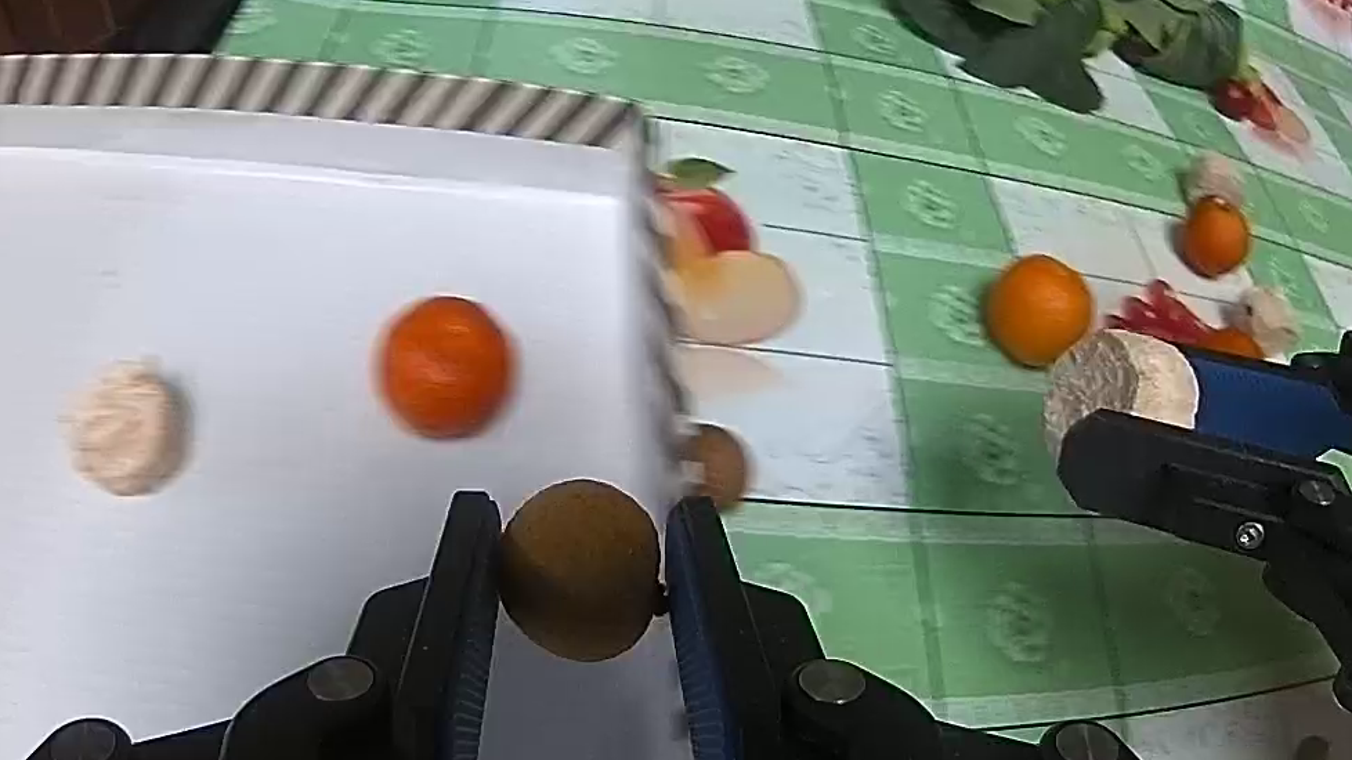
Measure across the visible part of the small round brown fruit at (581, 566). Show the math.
Physical size ≈ 2.6 cm
Opposite edges: (581, 478), (581, 661)
Apparent size = 661 − 478 = 183 px
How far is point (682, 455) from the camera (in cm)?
17.8
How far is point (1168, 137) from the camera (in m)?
0.343
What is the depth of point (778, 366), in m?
0.236
